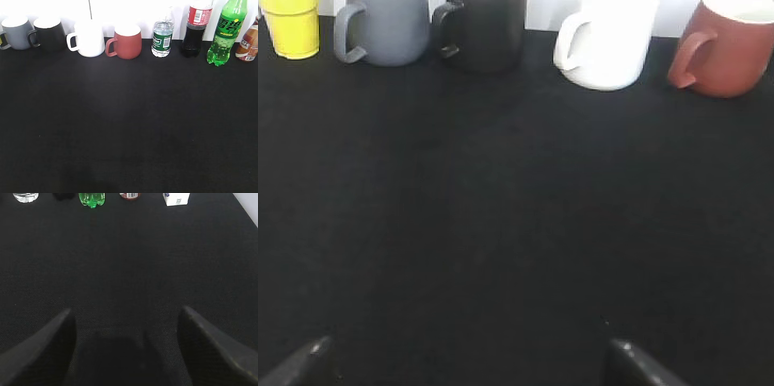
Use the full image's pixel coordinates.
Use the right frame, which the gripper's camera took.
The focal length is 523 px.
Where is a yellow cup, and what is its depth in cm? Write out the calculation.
Location: (291, 27)
Opposite edges: (269, 30), (319, 30)
Span in pixels = 319 - 269 = 50 px
True span ≈ 4.7 cm
Depth = focal length · true span / span in pixels = 523 · 4.7 / 50 = 49.2 cm
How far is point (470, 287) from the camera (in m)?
0.33
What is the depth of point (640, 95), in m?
0.48
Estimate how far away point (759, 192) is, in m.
0.39
